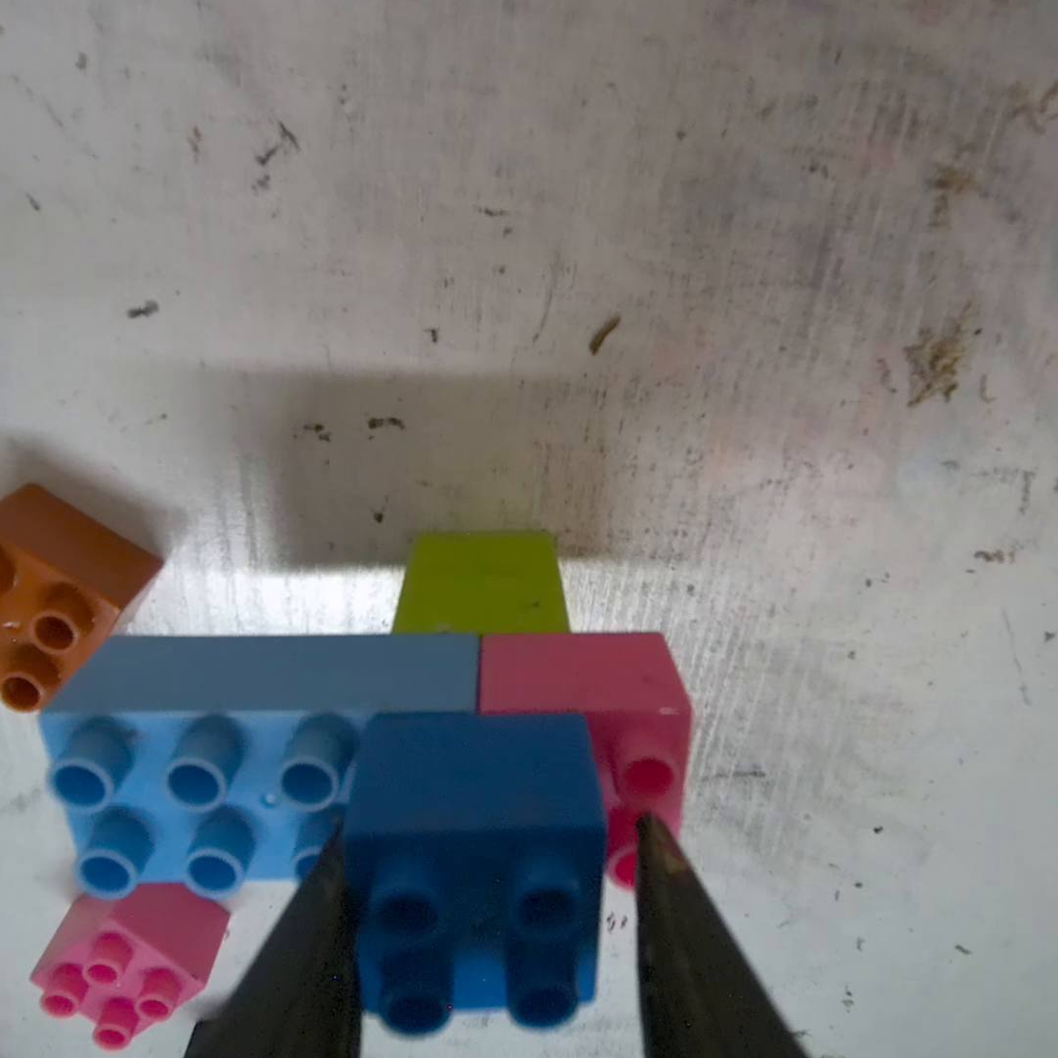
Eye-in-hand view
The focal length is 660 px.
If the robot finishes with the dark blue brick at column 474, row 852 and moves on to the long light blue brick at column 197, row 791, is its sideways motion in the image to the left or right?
left
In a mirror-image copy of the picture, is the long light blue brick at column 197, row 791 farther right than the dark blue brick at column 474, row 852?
yes
